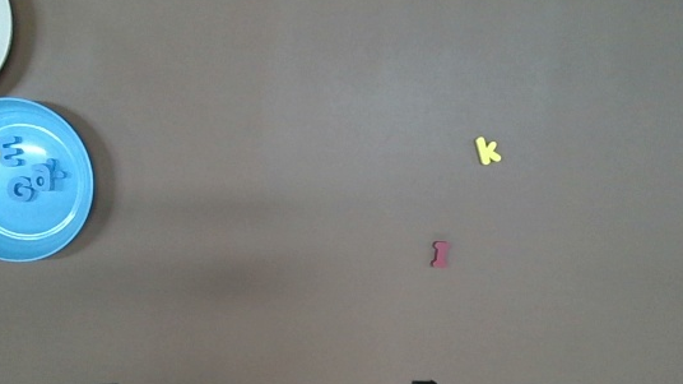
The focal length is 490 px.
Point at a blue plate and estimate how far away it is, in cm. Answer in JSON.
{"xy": [4, 231], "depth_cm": 61.6}
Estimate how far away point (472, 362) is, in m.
0.62
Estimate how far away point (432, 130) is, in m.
0.58
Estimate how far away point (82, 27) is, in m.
0.59
